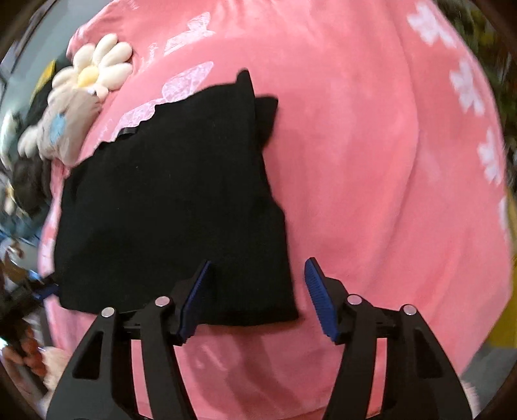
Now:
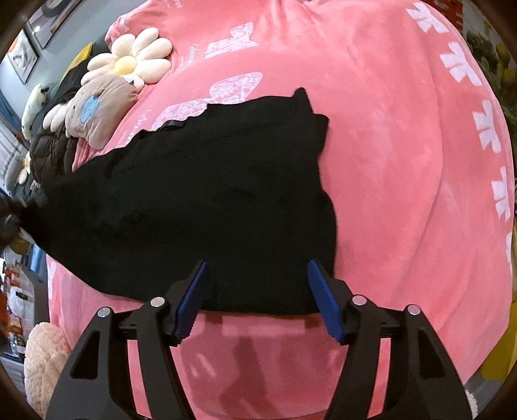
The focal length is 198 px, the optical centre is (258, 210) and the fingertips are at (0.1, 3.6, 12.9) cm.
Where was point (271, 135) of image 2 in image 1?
[212, 128]
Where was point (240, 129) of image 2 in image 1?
[182, 129]
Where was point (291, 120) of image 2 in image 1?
[232, 108]
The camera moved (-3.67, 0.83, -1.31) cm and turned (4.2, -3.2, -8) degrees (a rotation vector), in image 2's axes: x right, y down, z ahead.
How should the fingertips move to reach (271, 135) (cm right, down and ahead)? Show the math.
In image 1: (212, 128)
Lens distortion: small
With the camera's turn undone = (212, 128) rotated by (-4.2, 3.2, 8) degrees = (235, 141)
Shift in x = 235 − 271 = -36 px
Pixels from centre = 235 − 258 = -23 px
Depth = (focal length × move right − pixels from centre × move ahead) ÷ shift = (198 × (-3.67) − (-23) × (-1.31)) ÷ (-36) = (-726.66 − 30.13) ÷ (-36) = -756.79 ÷ (-36) = 21.0 cm
Right of the camera ≈ 1.5 cm
Down from the camera ≈ -8.4 cm
From the fingertips = (right, down, depth) − fingertips = (1.5, -8.4, 21.0) − (0.1, 3.6, 12.9) = (1.4, -12.0, 8.1) cm
Between the fingers? no
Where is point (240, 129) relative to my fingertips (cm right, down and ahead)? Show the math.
In image 1: (182, 129)
Lens distortion: too large to triangulate
Estimated depth ≈ 21.5 cm
Right of the camera ≈ -2.0 cm
Down from the camera ≈ -9.4 cm
From the fingertips = (right, down, depth) − fingertips = (-2.0, -9.4, 21.5) − (0.1, 3.6, 12.9) = (-2.1, -13.0, 8.6) cm
Between the fingers? no
